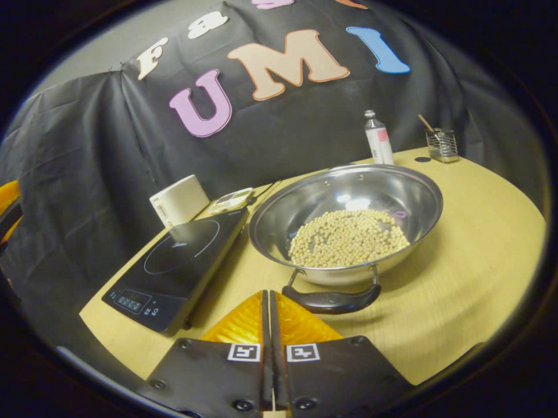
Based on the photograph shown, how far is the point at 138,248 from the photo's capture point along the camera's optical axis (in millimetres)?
685

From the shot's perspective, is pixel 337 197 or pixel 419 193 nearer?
pixel 419 193

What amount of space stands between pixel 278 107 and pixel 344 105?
0.232 metres

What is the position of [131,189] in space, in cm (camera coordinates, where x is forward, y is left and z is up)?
(70.0, 71.5, 11.5)

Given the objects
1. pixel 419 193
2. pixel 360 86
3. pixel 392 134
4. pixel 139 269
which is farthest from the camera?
pixel 392 134

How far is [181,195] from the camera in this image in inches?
24.80

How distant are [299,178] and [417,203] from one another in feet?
1.620

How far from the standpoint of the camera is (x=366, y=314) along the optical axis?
0.148 meters

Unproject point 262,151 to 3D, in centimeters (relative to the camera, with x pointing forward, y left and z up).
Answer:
(68.0, 6.1, 24.7)

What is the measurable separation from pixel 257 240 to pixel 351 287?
0.135 metres

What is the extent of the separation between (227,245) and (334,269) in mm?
219

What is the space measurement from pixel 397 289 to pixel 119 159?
1098mm

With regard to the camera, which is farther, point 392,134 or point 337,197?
point 392,134

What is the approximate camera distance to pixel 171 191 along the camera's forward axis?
1.932 feet

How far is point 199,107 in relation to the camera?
609 mm

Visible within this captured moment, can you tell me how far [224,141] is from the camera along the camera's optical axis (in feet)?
2.226

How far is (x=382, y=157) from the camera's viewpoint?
1.450 feet

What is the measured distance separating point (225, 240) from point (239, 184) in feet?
1.630

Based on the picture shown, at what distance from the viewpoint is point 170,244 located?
35.8cm

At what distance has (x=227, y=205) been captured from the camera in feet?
2.061

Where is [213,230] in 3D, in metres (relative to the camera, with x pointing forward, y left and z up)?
(0.374, 0.137, -0.050)

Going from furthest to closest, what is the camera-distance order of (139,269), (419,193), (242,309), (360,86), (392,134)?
(392,134) → (360,86) → (139,269) → (419,193) → (242,309)

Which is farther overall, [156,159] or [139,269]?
[156,159]
